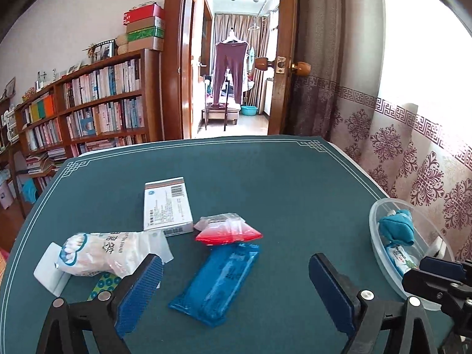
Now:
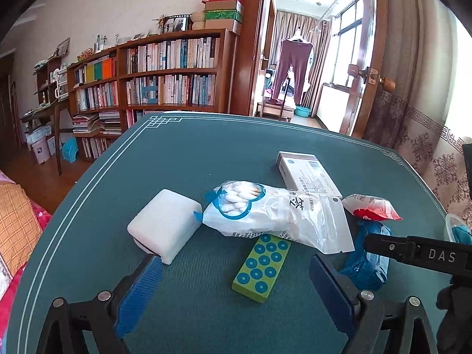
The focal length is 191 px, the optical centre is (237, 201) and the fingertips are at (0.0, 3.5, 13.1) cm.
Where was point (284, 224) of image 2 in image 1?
[103, 266]
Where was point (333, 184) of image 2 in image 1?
[187, 208]
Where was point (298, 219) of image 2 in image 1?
[109, 261]
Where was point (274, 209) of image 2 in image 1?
[92, 255]
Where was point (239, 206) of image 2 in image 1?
[72, 256]
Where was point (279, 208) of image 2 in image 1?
[95, 254]
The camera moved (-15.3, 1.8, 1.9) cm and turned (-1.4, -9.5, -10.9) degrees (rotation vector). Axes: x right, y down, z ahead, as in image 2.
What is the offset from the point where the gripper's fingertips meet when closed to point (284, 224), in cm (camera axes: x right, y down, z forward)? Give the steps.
Same point in image 1: (103, 266)
Lens distortion: too large to triangulate
Estimated depth: about 14.8 cm
Right of the camera: about 3.8 cm
Down from the camera: about 1.9 cm
Offset = (right, down, depth) - fingertips = (3.8, 1.9, 14.8) - (0.0, 3.5, 13.1) = (3.8, -1.6, 1.7) cm
Between the fingers? no
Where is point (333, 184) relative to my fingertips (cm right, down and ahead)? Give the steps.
Same point in image 1: (187, 208)
Lens distortion: too large to triangulate
Estimated depth: about 23.2 cm
Right of the camera: about 12.9 cm
Down from the camera: about -2.2 cm
Offset = (right, down, depth) - fingertips = (12.9, -2.2, 23.2) - (0.0, 3.5, 13.1) = (12.9, -5.7, 10.1) cm
Between the fingers? no
